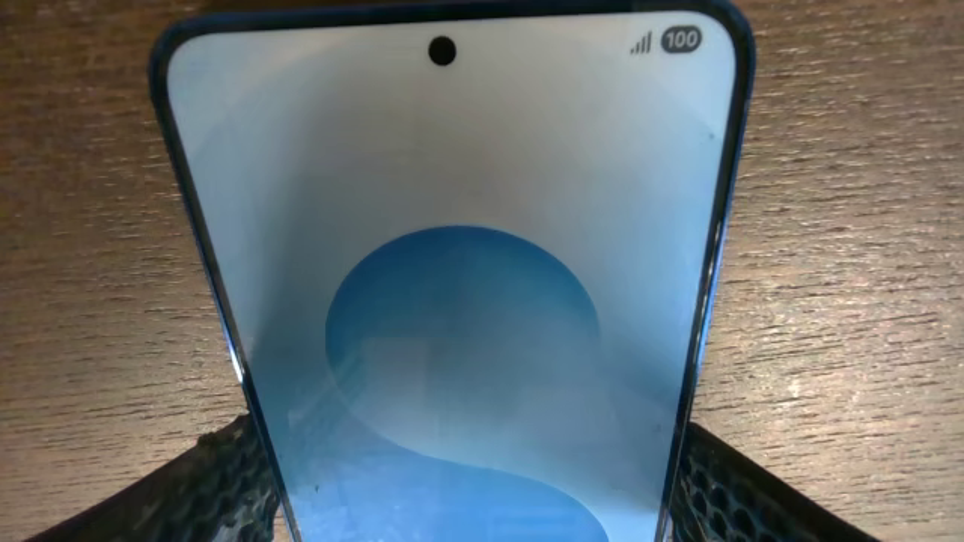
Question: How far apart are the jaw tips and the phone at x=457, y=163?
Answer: The phone at x=457, y=163 is 2.3 in away.

